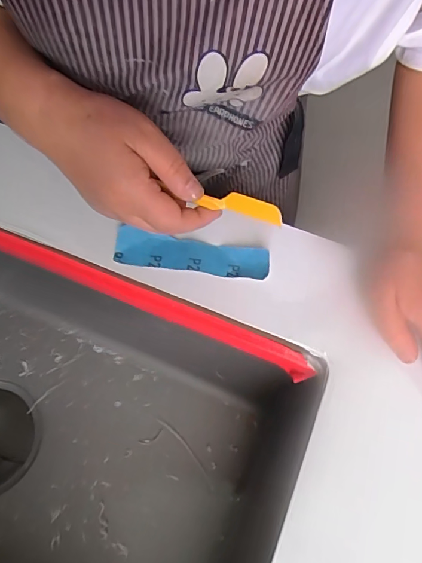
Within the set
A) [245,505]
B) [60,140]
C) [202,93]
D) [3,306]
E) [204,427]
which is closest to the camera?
[60,140]

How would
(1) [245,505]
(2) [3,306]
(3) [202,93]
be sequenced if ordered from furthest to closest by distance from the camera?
(2) [3,306] → (1) [245,505] → (3) [202,93]

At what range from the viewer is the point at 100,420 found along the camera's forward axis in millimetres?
521

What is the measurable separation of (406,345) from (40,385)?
16.78 inches

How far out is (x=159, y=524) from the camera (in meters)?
0.48

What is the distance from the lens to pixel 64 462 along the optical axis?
1.645 ft

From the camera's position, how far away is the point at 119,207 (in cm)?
29.7

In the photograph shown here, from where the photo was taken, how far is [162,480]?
0.50m

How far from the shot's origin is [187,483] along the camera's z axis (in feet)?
1.62

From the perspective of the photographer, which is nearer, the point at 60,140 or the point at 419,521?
the point at 60,140

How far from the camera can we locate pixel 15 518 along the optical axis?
0.48 metres

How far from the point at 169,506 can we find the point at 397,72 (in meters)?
0.51

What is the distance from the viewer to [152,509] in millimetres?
484

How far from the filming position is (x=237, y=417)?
52.1 centimetres

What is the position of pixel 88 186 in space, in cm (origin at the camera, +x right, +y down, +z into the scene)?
(-8.6, -6.7, 29.7)

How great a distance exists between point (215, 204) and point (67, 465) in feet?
1.22

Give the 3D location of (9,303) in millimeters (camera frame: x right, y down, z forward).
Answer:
(-273, 29, 573)

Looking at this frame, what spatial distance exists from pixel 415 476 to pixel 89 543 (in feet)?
1.15

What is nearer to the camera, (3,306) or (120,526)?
(120,526)

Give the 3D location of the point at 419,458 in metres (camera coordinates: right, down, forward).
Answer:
(0.169, 0.144, 0.344)

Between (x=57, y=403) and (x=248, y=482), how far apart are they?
0.814 feet

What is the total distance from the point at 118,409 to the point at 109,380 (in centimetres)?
3.8

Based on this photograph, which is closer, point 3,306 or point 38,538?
point 38,538
